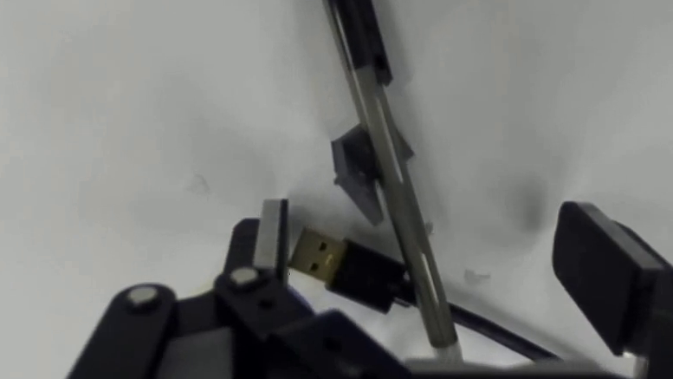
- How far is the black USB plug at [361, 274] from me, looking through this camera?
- 0.163 m from the camera.
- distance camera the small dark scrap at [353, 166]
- It's roughly 0.151 m from the lens.
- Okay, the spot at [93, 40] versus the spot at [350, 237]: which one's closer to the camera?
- The spot at [93, 40].
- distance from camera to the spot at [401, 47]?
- About 0.150 m.
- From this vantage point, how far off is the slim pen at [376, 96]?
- Close to 0.148 m.
